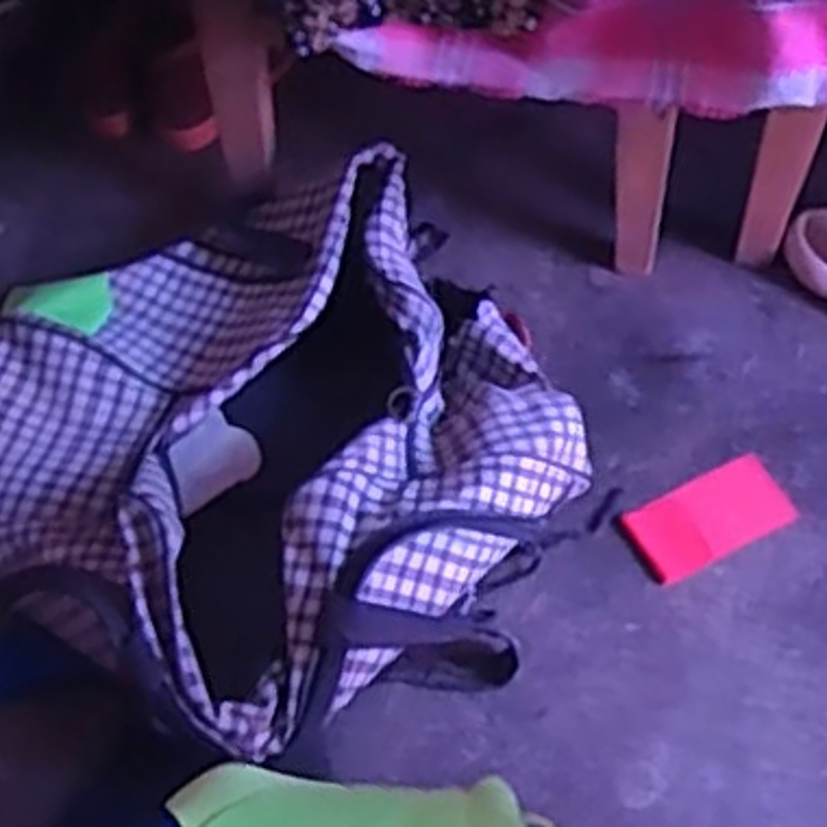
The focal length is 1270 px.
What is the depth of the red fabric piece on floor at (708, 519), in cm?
94.8
